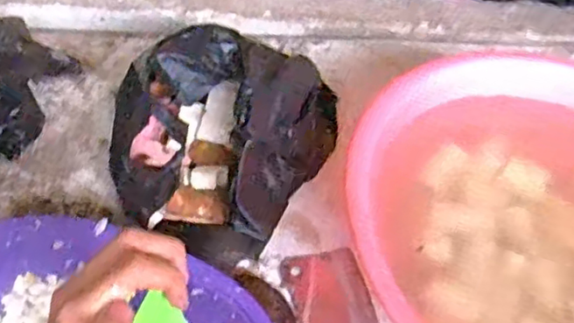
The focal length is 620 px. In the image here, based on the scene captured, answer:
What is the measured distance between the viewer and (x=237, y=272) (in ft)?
2.041

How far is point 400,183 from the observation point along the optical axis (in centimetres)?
64.9

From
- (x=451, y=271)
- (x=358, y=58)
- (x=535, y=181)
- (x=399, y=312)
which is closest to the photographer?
(x=399, y=312)

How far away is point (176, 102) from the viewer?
616 mm

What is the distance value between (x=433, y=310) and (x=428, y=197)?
0.120 m

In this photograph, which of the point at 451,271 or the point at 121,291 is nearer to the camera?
the point at 121,291

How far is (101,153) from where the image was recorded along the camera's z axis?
2.241 ft

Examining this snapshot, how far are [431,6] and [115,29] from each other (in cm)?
44.3

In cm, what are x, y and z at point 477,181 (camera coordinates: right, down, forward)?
(19.3, 1.9, 69.2)

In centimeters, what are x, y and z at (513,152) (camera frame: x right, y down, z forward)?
(23.3, -1.1, 70.7)

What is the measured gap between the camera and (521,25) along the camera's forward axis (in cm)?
91.8

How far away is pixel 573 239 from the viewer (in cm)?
67.4

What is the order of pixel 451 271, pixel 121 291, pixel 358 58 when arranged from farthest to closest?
pixel 358 58 > pixel 451 271 > pixel 121 291

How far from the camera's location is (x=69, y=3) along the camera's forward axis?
2.594 ft

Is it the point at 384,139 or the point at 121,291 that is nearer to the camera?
the point at 121,291

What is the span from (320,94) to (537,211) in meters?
0.250

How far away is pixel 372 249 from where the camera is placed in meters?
0.557

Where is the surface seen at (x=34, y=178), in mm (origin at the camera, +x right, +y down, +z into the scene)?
(-280, 19, 650)

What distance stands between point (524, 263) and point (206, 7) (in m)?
0.488

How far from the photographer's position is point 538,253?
658 mm

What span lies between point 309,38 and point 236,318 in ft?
1.417

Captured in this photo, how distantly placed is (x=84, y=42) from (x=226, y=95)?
24.2 centimetres
